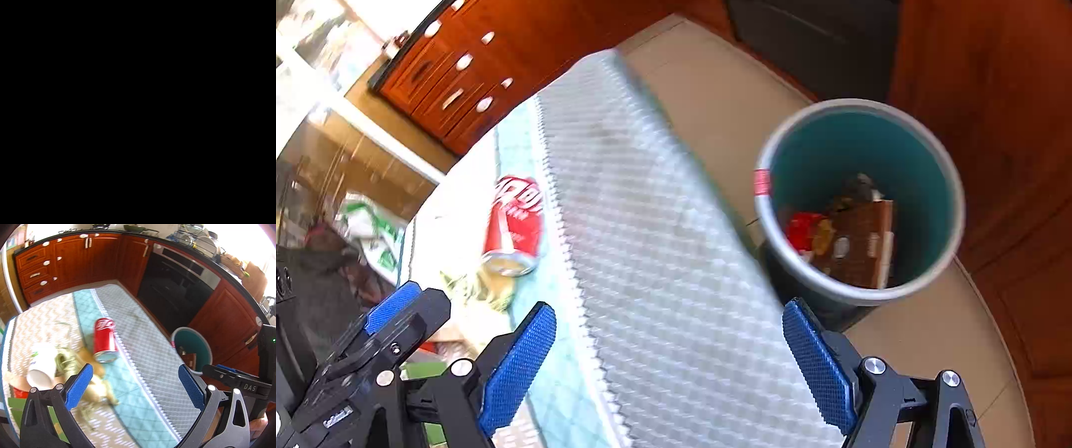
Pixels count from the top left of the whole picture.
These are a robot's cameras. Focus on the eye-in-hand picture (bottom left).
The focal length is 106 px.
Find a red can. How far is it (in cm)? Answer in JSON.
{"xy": [105, 340], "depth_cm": 21.1}
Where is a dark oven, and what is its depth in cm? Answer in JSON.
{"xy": [175, 287], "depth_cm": 65.8}
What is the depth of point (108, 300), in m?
0.365
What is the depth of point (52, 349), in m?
0.173
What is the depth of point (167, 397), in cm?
21.6
